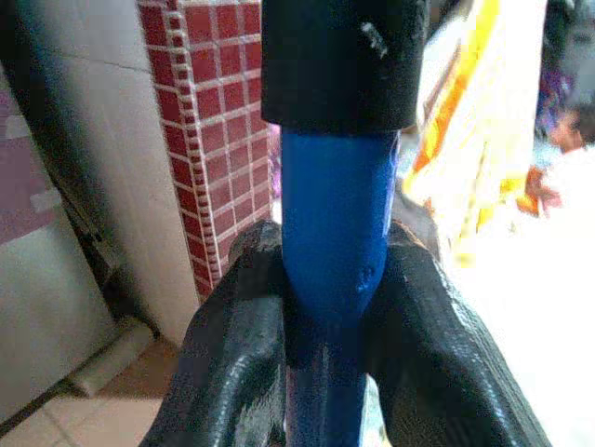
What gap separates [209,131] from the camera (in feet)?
1.743

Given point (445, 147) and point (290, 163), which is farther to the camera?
point (445, 147)

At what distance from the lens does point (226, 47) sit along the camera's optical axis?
0.506 metres

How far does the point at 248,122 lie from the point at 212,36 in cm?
14.0

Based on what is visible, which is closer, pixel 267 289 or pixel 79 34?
pixel 267 289

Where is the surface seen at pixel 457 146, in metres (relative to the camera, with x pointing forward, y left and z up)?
(0.981, -0.415, 0.185)

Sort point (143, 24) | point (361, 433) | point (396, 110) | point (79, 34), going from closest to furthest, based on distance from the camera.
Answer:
point (396, 110), point (361, 433), point (143, 24), point (79, 34)

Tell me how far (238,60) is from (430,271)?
0.527 m

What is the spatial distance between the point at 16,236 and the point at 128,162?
0.778 feet

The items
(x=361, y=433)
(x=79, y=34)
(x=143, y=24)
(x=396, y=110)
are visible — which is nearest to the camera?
(x=396, y=110)

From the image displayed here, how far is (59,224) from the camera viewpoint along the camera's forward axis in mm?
738

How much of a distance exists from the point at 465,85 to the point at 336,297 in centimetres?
101.4

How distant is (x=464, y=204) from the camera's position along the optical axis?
3.504 feet

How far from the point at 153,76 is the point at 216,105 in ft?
0.287

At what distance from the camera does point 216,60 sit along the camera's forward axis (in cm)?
49.9

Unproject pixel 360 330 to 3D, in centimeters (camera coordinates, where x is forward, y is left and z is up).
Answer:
(7.2, -1.2, -2.1)

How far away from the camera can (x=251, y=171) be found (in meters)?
0.637

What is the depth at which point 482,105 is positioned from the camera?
3.123 ft

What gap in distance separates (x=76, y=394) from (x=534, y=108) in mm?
1381

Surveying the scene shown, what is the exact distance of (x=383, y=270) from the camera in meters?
0.071

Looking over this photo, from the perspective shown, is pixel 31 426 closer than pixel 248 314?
No

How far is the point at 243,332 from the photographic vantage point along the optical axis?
58mm

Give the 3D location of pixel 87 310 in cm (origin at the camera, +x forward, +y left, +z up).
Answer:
(84.9, 47.2, -20.7)
